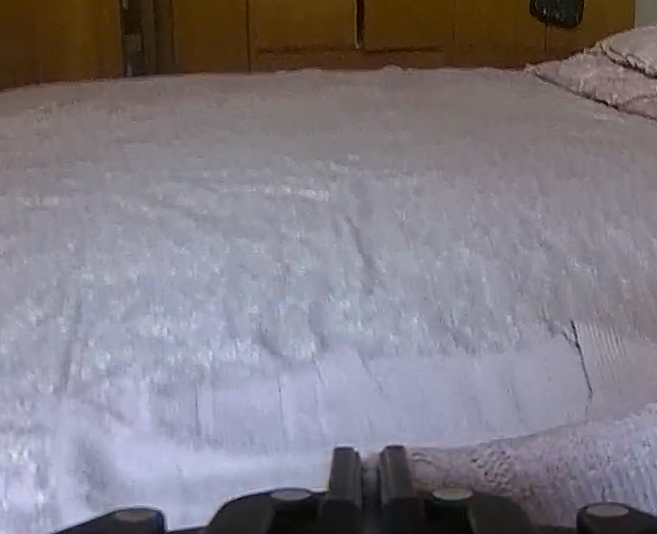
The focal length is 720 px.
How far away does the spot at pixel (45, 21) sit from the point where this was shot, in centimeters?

305.9 cm.

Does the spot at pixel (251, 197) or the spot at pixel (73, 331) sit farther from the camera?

The spot at pixel (251, 197).

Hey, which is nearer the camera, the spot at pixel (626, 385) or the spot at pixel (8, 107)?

The spot at pixel (626, 385).

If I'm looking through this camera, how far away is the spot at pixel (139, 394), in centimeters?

42.1 cm.

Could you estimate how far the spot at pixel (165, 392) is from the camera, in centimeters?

42.2 cm.

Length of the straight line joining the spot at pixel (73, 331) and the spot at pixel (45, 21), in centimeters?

304.9 cm.

